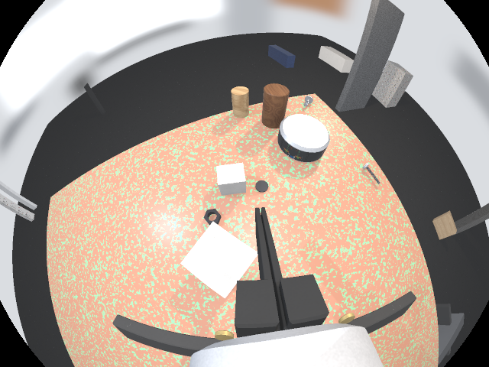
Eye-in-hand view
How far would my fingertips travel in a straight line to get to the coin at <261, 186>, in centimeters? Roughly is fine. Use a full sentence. Distance from the claw tips to the coin at <261, 186> is estimated at 10 cm.
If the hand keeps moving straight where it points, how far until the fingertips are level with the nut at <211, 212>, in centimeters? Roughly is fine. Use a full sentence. The along-axis distance from the fingertips to the nut at <211, 212> works out to 7 cm.
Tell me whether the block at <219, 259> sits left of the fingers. Yes.
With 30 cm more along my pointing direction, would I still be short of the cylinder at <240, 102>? No.
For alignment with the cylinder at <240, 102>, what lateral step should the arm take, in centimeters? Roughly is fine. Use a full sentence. The left-right offset of the cylinder at <240, 102> with respect to the end effector is 2 cm left.
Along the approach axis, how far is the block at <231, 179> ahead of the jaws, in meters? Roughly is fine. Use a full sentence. The gripper's remaining advance to be level with the block at <231, 179> is 0.08 m.
